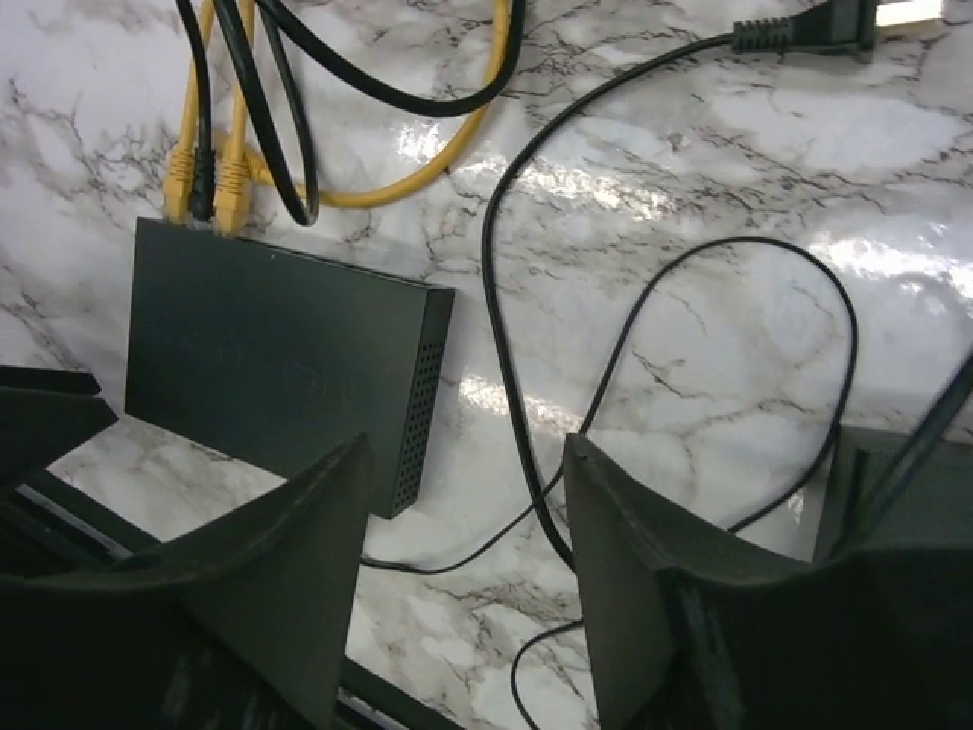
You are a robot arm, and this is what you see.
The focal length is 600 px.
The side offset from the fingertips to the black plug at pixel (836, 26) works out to 0.109m to the right.
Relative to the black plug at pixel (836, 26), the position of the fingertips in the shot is lower.
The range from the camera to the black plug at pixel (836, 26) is 0.173m.
